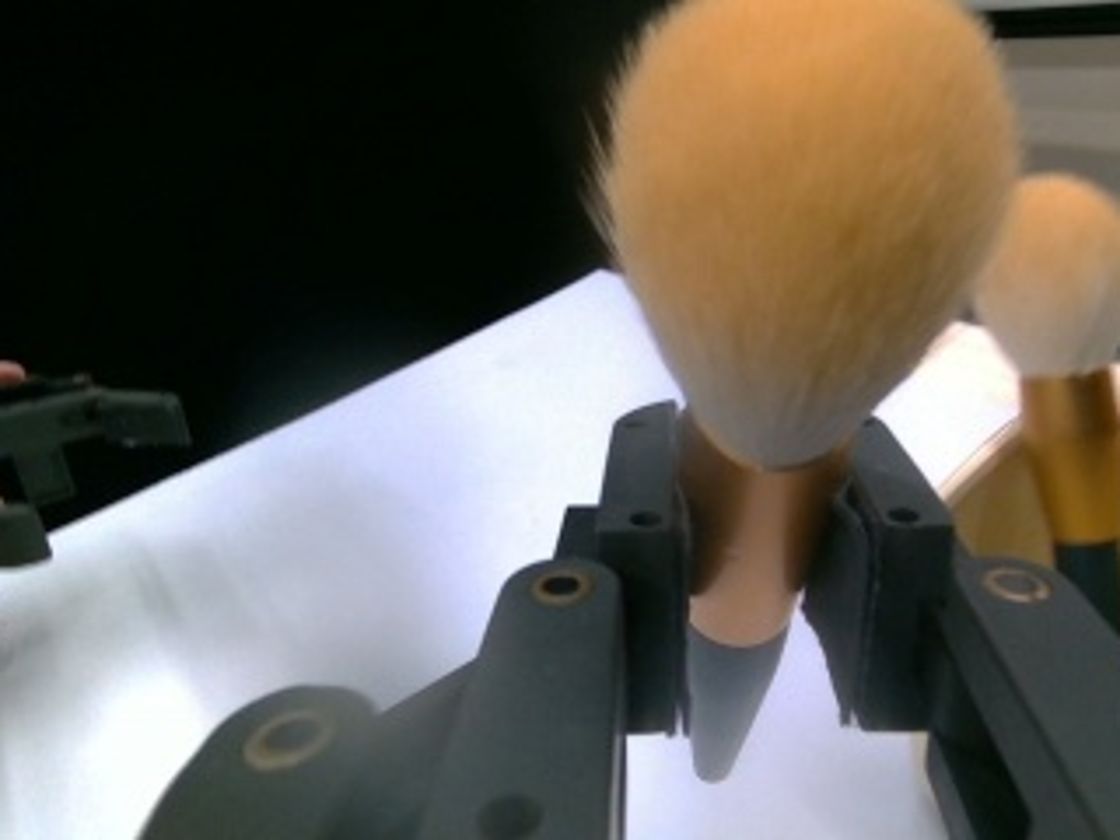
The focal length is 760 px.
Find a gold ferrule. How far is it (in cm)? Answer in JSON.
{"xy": [1069, 404], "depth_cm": 19.6}
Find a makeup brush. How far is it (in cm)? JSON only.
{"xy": [806, 162], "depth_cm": 5.7}
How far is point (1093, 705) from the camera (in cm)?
5.5
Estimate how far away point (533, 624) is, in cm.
6.6
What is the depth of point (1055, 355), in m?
0.193
